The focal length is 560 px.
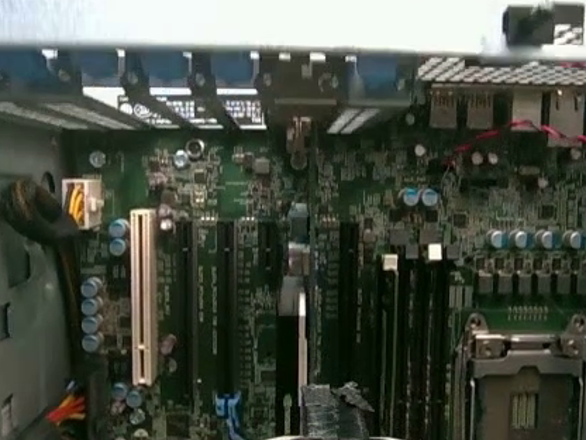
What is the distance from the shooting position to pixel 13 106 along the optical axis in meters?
0.189

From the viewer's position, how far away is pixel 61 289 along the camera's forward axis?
277 millimetres

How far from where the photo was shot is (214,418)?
286 mm

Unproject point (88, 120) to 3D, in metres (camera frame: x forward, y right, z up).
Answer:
(0.234, -0.086, 0.041)

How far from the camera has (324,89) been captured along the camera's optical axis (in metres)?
0.169

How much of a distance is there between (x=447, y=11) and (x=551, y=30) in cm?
2.6

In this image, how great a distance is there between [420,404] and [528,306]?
0.076 metres

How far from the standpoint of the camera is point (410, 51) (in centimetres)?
13.1

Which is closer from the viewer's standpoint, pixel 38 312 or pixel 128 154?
pixel 38 312

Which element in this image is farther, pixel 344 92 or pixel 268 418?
pixel 268 418

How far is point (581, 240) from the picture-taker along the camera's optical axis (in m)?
0.278

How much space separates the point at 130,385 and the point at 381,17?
0.225m

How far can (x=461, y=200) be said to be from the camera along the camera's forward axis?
282 mm

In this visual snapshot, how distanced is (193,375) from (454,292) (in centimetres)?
14.1

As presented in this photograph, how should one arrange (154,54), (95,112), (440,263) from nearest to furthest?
(154,54), (95,112), (440,263)

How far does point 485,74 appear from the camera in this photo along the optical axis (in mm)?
224

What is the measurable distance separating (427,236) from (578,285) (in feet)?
0.274

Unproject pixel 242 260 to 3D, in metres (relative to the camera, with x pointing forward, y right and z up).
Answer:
(0.282, -0.025, -0.020)

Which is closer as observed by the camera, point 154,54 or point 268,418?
point 154,54

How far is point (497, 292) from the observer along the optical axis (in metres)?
0.285

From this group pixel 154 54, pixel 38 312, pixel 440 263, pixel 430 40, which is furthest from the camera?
pixel 440 263

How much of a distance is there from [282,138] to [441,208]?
8.8 cm

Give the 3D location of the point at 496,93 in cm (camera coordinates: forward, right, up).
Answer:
(25.8, 9.5, 5.9)
